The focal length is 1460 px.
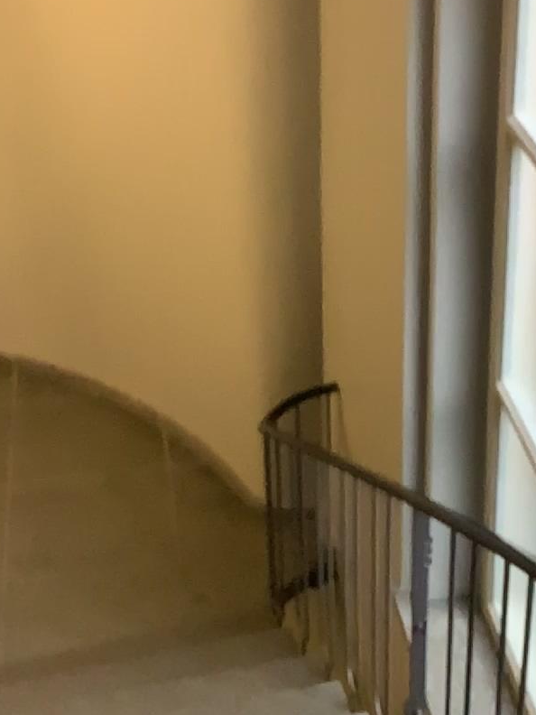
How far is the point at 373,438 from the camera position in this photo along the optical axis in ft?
16.4

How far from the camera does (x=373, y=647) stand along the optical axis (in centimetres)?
436

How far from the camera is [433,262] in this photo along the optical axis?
434 centimetres

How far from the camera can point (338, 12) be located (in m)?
4.58

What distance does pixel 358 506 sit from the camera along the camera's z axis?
445cm

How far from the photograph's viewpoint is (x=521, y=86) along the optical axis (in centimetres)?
351

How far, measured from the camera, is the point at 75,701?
496cm
